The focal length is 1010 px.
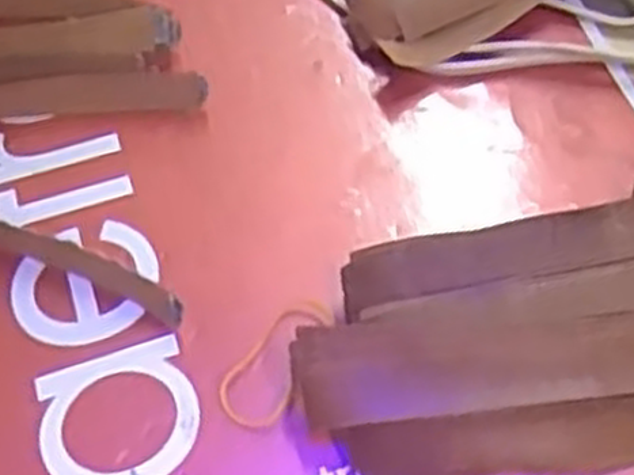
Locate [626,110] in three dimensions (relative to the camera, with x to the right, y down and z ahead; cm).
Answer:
(13.7, -5.6, 43.6)

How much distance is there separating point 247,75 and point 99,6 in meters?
0.070

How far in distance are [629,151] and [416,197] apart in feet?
0.316

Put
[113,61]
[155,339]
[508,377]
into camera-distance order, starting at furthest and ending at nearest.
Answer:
[113,61] > [155,339] > [508,377]

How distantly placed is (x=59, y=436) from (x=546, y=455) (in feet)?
0.565

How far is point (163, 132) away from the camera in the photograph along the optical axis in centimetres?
43.9

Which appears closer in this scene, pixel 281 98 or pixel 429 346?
pixel 429 346

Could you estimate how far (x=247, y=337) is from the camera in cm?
38.6

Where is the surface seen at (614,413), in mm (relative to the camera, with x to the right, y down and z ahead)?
(103, 61, 347)

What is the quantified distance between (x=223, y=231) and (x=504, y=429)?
139mm

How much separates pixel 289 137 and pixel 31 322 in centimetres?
12.7

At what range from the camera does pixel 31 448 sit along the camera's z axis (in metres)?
0.370

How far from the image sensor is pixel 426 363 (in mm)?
347

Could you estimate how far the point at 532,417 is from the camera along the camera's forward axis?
1.133ft

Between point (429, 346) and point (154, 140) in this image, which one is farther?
point (154, 140)

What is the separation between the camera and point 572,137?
42.8cm

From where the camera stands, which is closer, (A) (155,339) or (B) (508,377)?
(B) (508,377)

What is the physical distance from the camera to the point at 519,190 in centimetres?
41.7

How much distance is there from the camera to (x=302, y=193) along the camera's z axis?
1.372 ft

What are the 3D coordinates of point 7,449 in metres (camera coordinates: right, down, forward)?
(-0.108, 0.074, 0.371)

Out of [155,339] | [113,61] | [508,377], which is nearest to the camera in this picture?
[508,377]

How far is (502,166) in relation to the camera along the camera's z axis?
42.3 cm

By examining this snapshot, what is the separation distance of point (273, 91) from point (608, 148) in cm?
14.9
